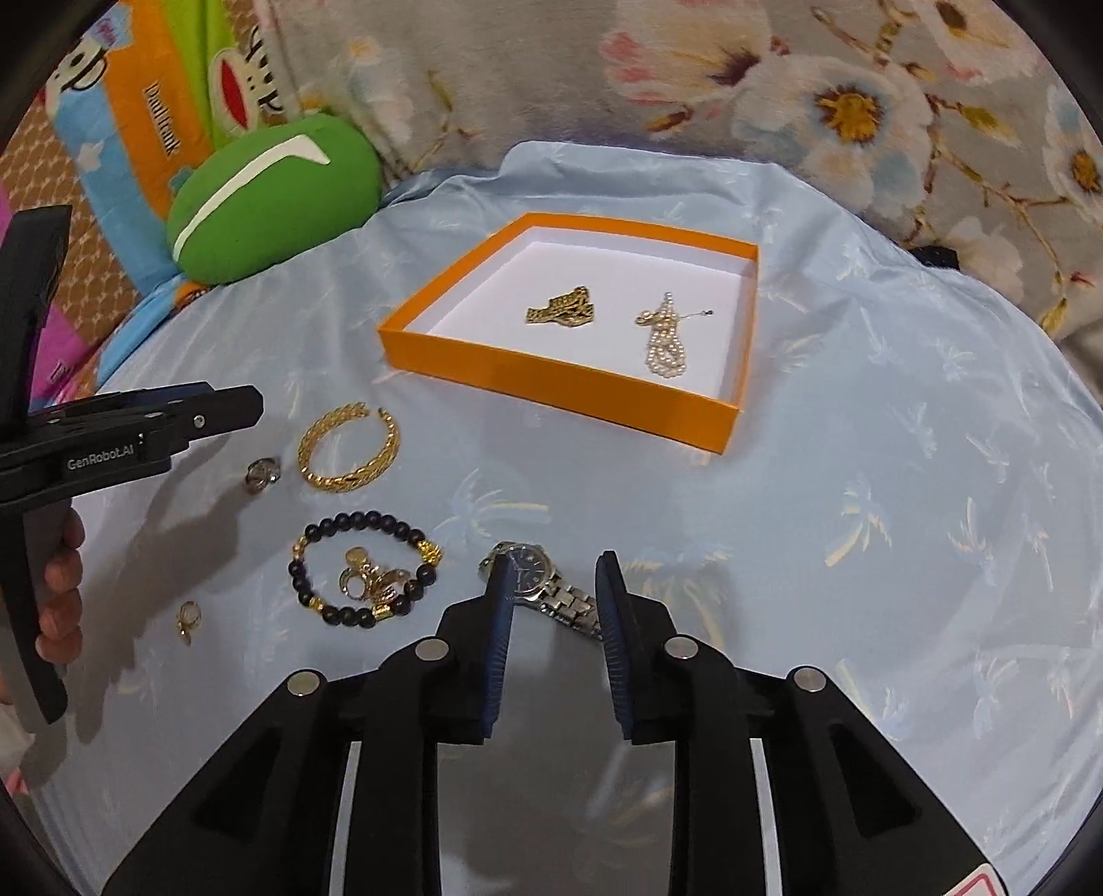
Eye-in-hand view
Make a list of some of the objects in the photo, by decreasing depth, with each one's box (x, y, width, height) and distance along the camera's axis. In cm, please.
1. green cushion: [167, 114, 216, 171]; 39.8 cm
2. orange box: [378, 212, 380, 242]; 33.8 cm
3. gold earring: [525, 286, 69, 41]; 26.3 cm
4. gold earring: [636, 292, 78, 86]; 23.9 cm
5. silver ring: [244, 458, 37, 37]; 20.0 cm
6. gold bracelet: [298, 403, 103, 90]; 19.1 cm
7. gold earring: [338, 547, 43, 55]; 16.0 cm
8. silver ring: [372, 569, 42, 37]; 15.5 cm
9. silver wristwatch: [479, 542, 122, 98]; 15.1 cm

